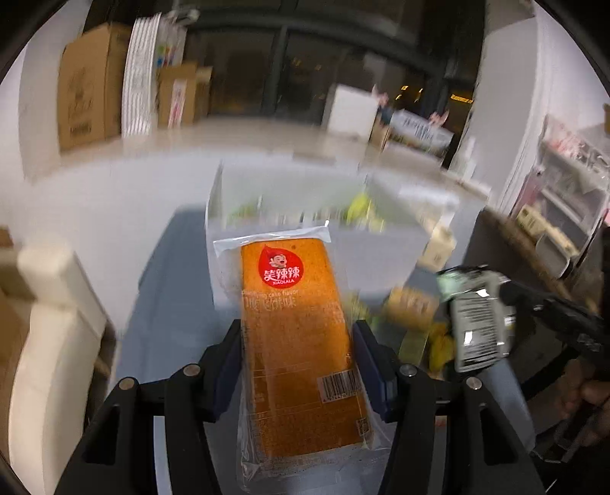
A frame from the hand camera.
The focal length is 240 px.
Prompt: What's the 3D distance point (193, 226) to the long orange cake packet near (297, 331)?
Response: 14.4 in.

Prompt: What's the 3D distance point (123, 168) to the white box near (381, 248)?
Response: 20.1 in.

Prompt: What's the 3D distance point (250, 187) to point (219, 430)?
Response: 14.6 in.

Prompt: What's the 3D distance point (365, 162) to point (291, 79)?
Response: 23.4 in.

Prompt: How far does the camera sit from the long orange cake packet near (297, 331)?
Response: 4.4 in.

Prompt: what depth is the white box near (381, 248) at
Response: 10.9 in.

Prompt: is point (365, 162) nearer to camera compared to point (193, 226)
Response: No.

